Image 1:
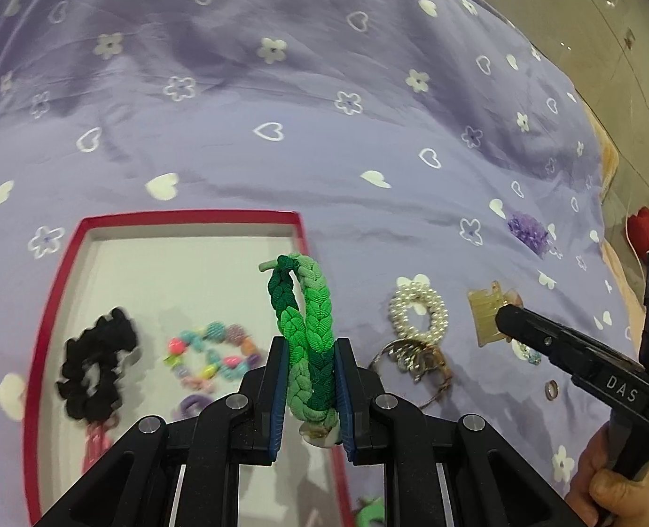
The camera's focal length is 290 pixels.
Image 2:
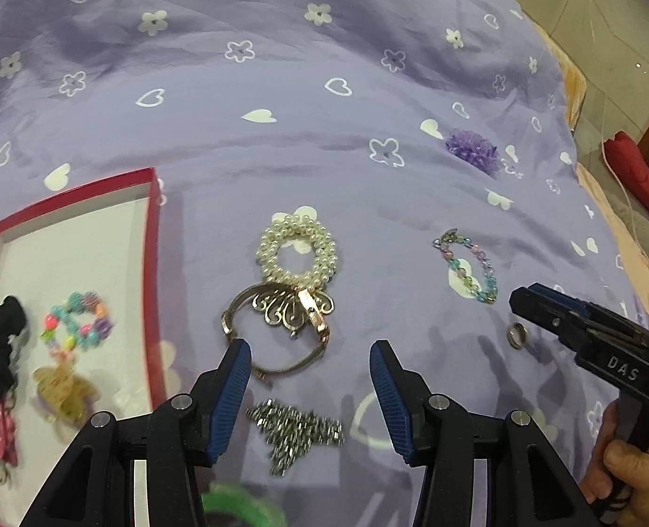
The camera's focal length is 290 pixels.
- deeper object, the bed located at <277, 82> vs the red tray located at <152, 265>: The bed
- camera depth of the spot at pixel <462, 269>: 236 mm
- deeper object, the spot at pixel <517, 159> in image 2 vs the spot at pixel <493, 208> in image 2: The spot at pixel <517, 159> in image 2
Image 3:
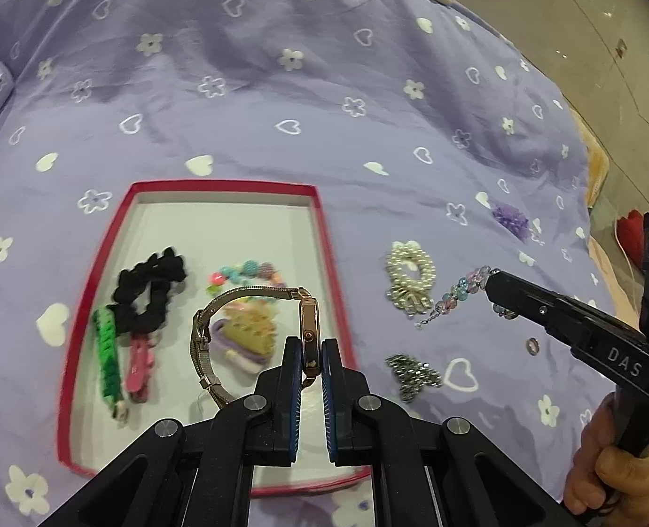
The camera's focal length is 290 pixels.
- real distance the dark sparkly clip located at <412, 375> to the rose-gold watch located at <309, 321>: 154 mm
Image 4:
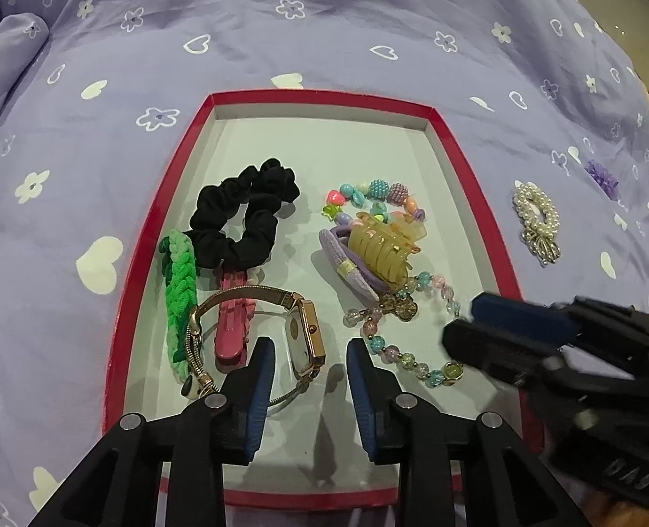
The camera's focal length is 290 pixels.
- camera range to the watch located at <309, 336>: 125 mm
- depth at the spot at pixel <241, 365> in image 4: 131 mm
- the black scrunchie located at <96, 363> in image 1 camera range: 142 mm
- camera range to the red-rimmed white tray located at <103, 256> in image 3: 206 mm
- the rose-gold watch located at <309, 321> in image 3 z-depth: 122 mm
